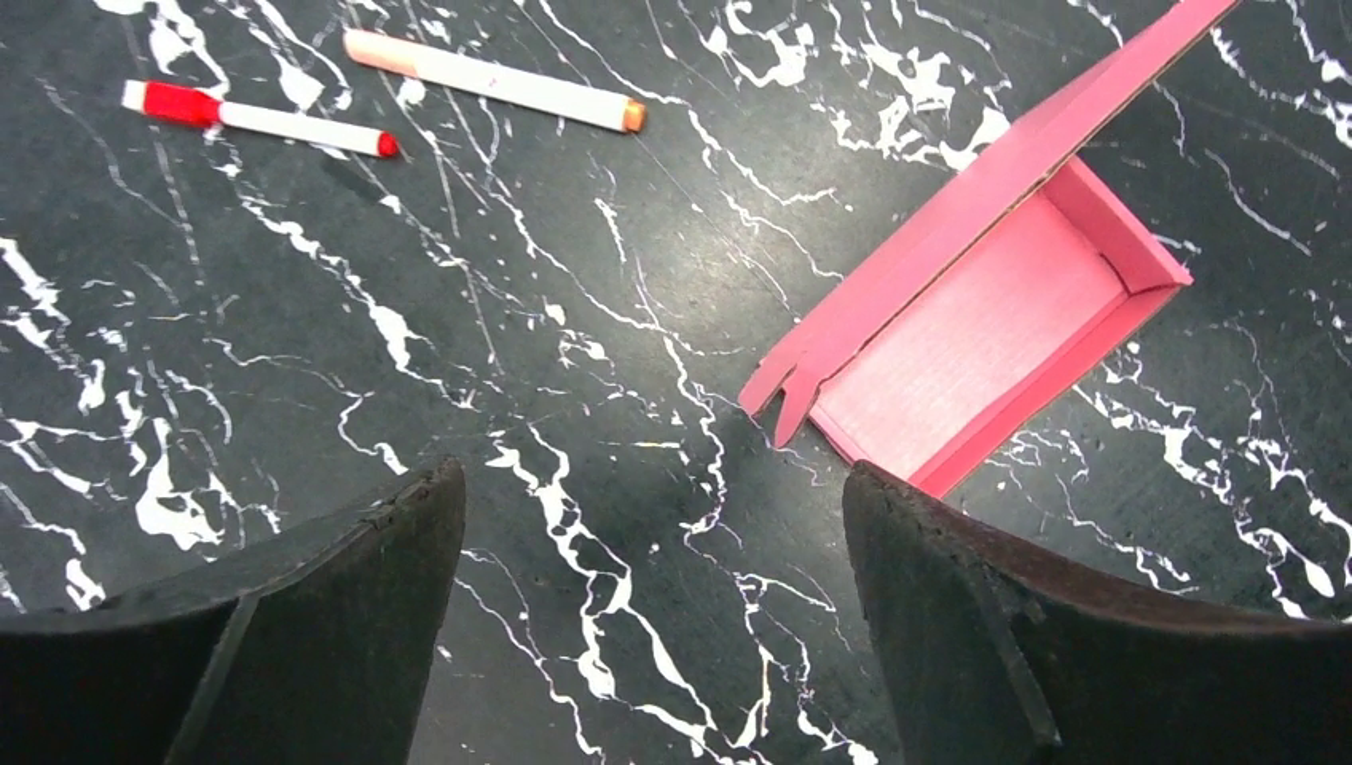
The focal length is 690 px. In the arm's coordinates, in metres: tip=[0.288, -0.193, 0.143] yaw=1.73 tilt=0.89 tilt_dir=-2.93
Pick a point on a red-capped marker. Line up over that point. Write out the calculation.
Red-capped marker: pixel (171, 102)
Going straight down, the gripper lands at: (678, 438)
Gap right in the picture ≈ -0.204 m
Gap up in the picture ≈ 0.136 m
Picture right, in the arm's axes = (cos(yaw), sin(yaw)) = (cos(1.73), sin(1.73)) = (-0.159, 0.987)
Picture up, in the arm's axes = (-sin(yaw), cos(yaw)) = (-0.987, -0.159)
Move = gap right × picture right + gap up × picture up = -0.204 × (-0.159, 0.987) + 0.136 × (-0.987, -0.159) = (-0.102, -0.223) m
Target = tip + move = (0.288, -0.193) + (-0.102, -0.223) = (0.186, -0.416) m
Distance to move = √((-0.102)² + (-0.223)²) = 0.245 m
Lined up before moving (within 0.02 m)? 0.245 ≥ 0.02, so no
